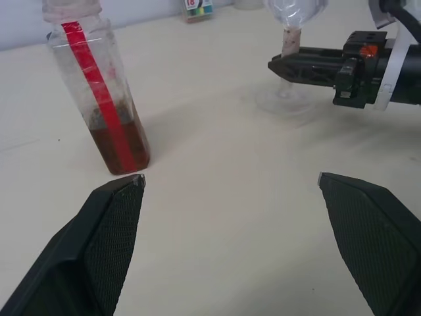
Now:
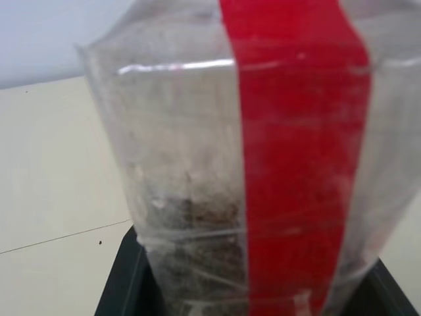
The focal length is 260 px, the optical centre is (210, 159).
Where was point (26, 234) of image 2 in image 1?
[14, 142]
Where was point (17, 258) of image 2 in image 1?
[12, 151]
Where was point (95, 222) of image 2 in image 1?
[54, 133]
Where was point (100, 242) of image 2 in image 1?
[59, 141]
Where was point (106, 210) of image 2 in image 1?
[60, 127]
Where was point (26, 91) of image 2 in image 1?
out of view
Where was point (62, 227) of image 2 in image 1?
[35, 137]
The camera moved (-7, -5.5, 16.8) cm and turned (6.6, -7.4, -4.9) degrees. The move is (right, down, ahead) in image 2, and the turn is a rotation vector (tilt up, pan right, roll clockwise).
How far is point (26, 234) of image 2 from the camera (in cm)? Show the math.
Same point in image 1: (14, 142)
Lens distortion: small
Corrected for the turn = (14, 142) rotated by (-6.6, 7.4, 4.9) degrees = (64, 158)
Disparity in y = 158 - 234 = -76 px
Pixels from centre = 158 - 159 = -1 px
Depth = (focal length * move down - pixels from centre * move ahead) / disparity = (260 * (-5.5) - (-1) * 16.8) / (-76) = (-1430 - (-16.8)) / (-76) = -1413.2 / (-76) = 18.6 cm
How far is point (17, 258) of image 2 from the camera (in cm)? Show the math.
Same point in image 1: (12, 151)
Lens distortion: small
Corrected for the turn = (12, 151) rotated by (-6.6, 7.4, 4.9) degrees = (61, 166)
Disparity in y = 166 - 258 = -92 px
Pixels from centre = 166 - 159 = 7 px
Depth = (focal length * move down - pixels from centre * move ahead) / disparity = (260 * (-5.5) - 7 * 16.8) / (-92) = (-1430 - 117.6) / (-92) = -1547.6 / (-92) = 16.8 cm
